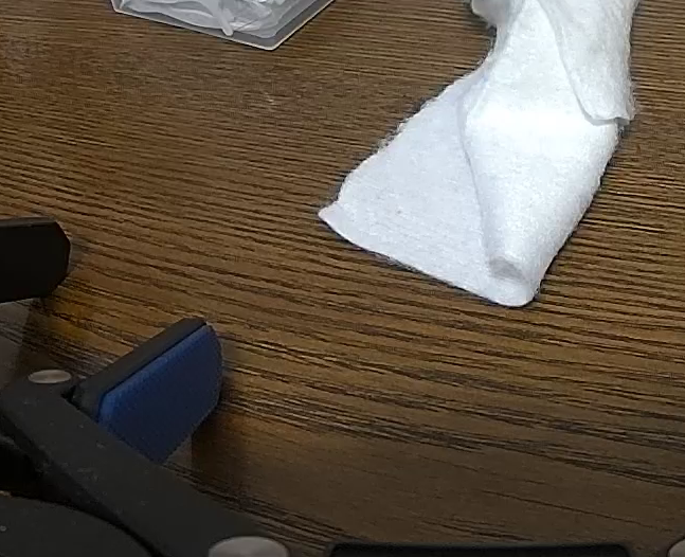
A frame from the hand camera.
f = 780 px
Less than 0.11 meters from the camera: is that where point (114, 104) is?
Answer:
no
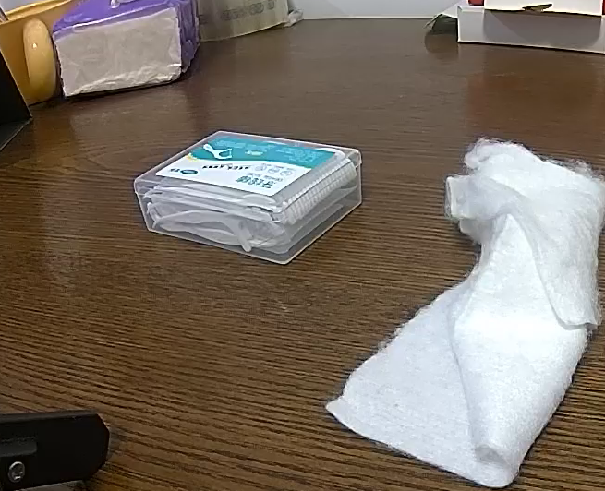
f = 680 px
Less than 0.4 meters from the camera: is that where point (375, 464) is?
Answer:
yes
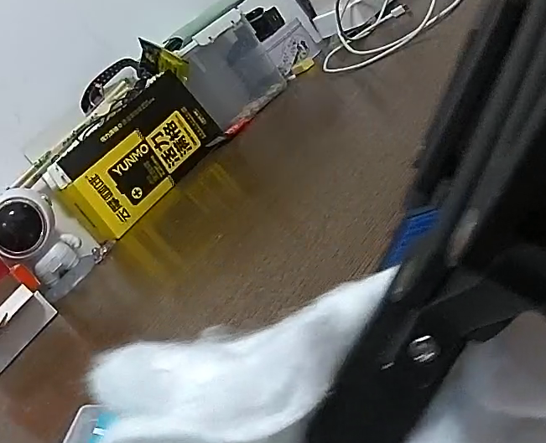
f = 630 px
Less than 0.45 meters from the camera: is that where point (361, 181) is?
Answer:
yes
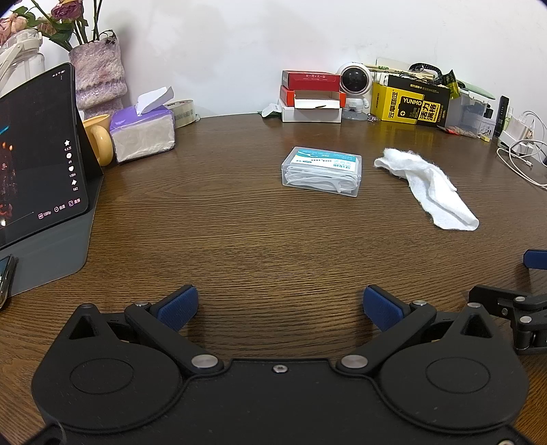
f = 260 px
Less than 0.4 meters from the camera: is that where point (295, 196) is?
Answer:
yes
